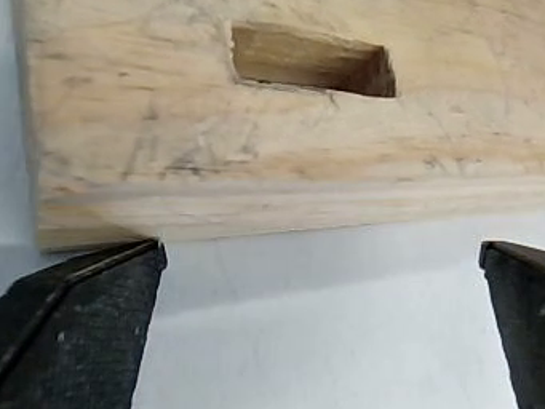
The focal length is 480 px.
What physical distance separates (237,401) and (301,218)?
0.138 ft

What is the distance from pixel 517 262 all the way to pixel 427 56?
55 millimetres

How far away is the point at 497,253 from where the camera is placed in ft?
0.284

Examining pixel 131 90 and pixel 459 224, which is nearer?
pixel 131 90

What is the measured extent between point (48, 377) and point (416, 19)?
0.103 meters

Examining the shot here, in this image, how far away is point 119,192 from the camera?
3.08 inches

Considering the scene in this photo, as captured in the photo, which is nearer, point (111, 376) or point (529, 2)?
point (111, 376)

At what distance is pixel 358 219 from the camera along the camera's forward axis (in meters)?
0.121

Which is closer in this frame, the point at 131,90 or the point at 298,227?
the point at 131,90

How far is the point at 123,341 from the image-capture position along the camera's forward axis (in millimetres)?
86

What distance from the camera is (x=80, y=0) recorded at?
3.28 inches

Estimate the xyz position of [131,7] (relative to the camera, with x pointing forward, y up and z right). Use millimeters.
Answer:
(86, 33, -23)

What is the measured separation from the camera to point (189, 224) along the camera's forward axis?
3.87 inches

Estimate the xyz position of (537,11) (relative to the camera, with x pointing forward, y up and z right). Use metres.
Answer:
(0.142, 0.058, 0.080)

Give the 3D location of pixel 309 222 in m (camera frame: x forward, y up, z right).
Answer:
(0.116, -0.005, 0.009)

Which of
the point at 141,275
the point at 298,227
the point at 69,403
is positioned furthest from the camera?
the point at 298,227

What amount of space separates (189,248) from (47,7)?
2.03 inches

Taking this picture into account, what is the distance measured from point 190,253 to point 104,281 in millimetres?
32

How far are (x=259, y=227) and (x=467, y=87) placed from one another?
0.060 metres

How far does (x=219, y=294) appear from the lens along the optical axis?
0.355 ft

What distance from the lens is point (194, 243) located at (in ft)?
0.361

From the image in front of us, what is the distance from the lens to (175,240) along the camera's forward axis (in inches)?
4.22

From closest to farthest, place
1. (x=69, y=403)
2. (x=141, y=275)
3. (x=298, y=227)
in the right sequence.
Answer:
1. (x=69, y=403)
2. (x=141, y=275)
3. (x=298, y=227)
